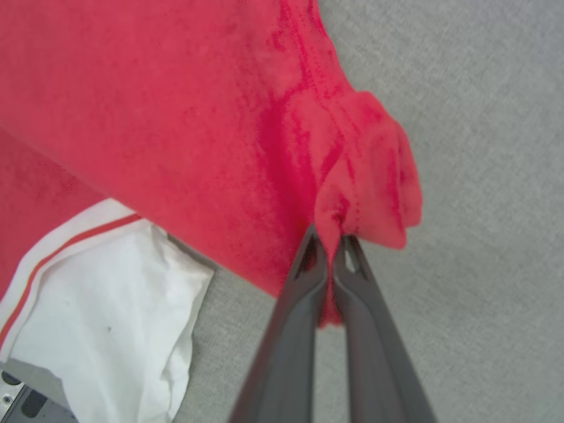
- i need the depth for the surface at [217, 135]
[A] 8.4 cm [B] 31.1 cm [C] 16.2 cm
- C
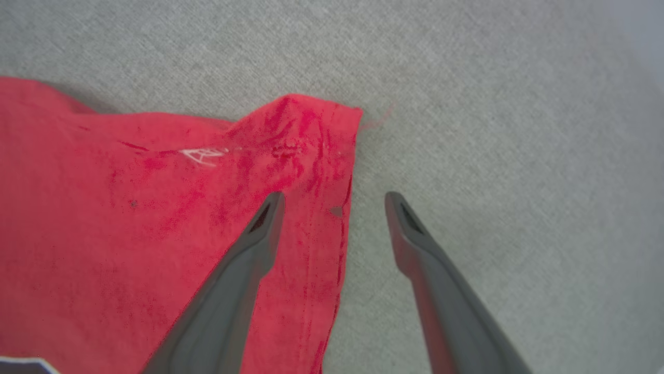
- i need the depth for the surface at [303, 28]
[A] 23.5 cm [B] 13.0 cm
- B
